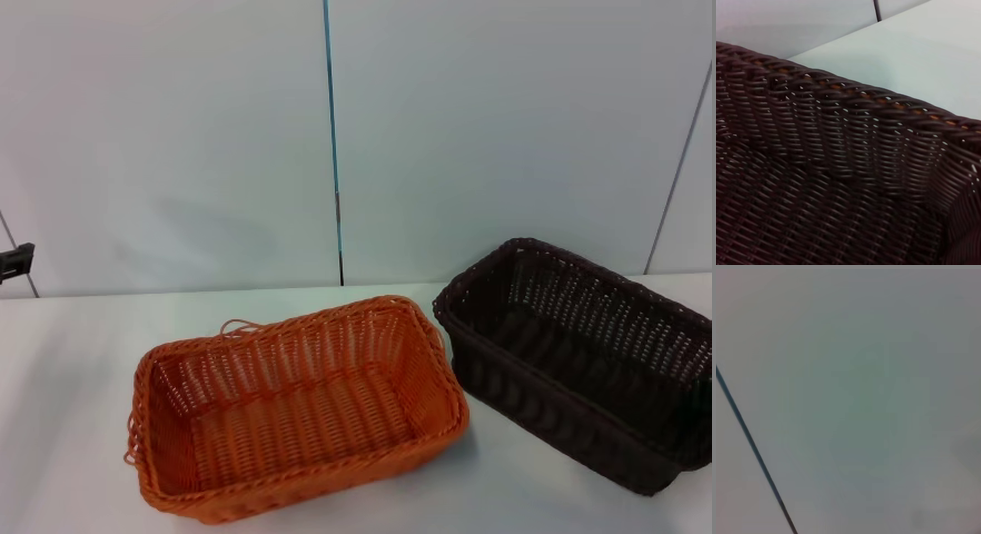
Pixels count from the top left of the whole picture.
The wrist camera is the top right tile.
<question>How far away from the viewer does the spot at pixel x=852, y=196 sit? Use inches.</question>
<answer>~14.0 in</answer>
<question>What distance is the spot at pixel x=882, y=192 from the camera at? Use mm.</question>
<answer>~352 mm</answer>
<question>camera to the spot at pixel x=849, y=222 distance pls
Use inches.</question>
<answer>~13.5 in</answer>
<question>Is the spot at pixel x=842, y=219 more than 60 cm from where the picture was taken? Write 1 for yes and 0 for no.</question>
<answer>0</answer>
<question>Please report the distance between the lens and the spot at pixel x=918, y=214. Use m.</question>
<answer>~0.340 m</answer>
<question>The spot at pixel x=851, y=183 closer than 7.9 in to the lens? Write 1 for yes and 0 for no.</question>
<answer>0</answer>
